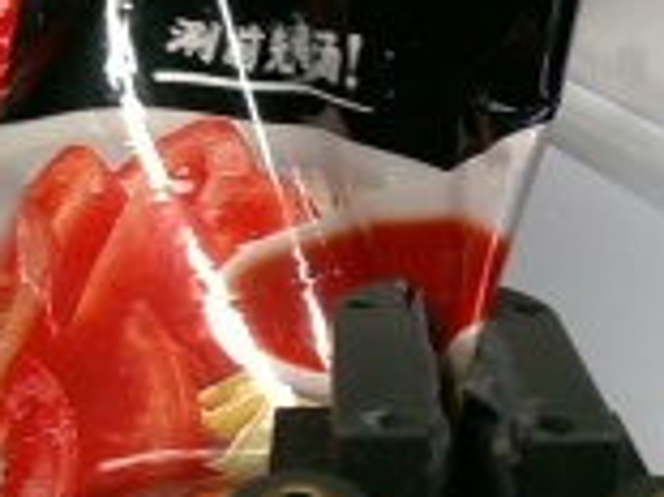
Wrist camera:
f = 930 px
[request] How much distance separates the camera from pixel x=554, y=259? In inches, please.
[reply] 8.6 inches.
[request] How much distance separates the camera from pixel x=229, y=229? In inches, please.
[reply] 5.0 inches.
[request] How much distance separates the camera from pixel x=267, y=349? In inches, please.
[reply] 4.6 inches.
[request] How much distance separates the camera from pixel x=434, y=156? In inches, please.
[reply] 4.4 inches.
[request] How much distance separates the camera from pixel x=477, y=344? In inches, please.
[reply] 3.7 inches.
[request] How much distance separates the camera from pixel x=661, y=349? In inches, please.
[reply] 7.7 inches.
